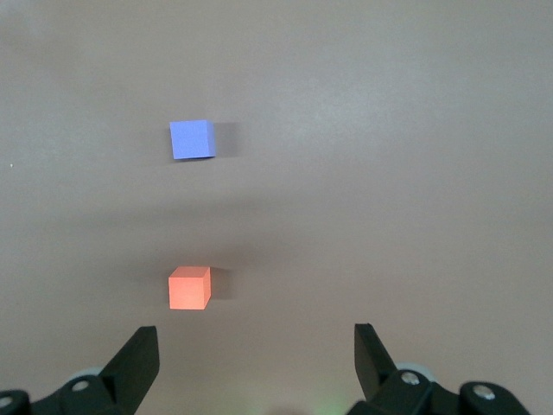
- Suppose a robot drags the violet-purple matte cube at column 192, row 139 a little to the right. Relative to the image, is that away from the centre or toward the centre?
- Toward the centre.
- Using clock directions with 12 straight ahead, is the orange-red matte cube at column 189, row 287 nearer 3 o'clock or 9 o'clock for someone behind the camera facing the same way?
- 9 o'clock.
